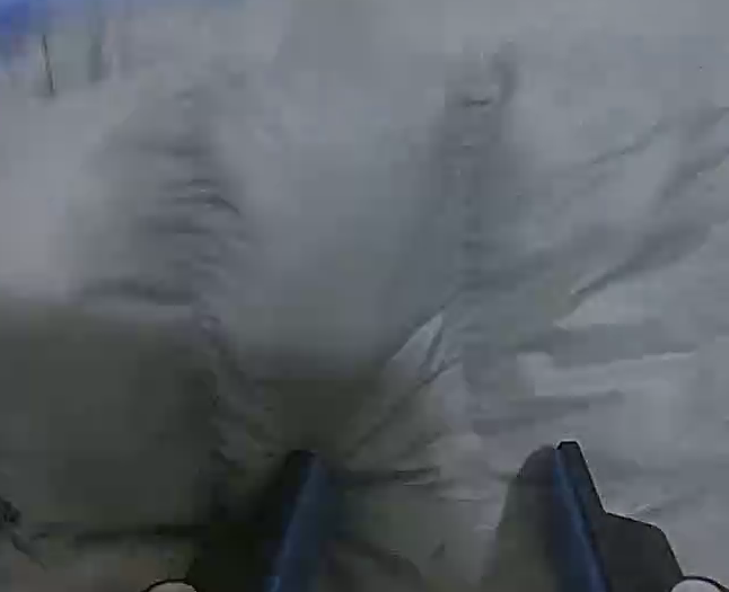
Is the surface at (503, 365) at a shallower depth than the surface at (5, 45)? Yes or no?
Yes
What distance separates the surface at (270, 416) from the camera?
The surface at (270, 416) sits about 118 mm away.
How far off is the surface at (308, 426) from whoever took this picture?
119 mm or so.
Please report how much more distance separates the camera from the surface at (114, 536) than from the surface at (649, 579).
34 mm, approximately.
